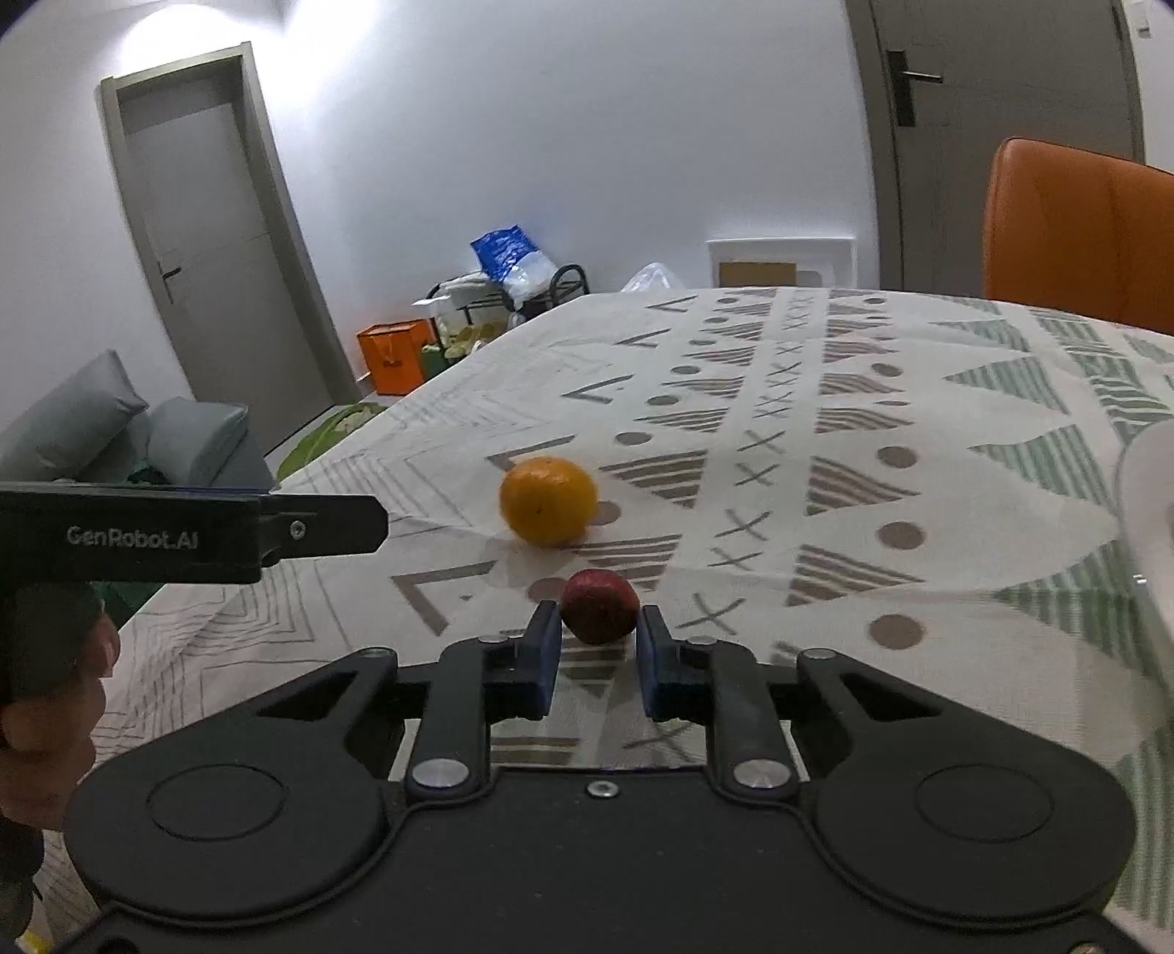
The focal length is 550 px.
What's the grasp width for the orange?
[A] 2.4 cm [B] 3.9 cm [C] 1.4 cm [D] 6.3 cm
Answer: [B]
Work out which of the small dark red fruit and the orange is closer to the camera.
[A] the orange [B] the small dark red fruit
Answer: [B]
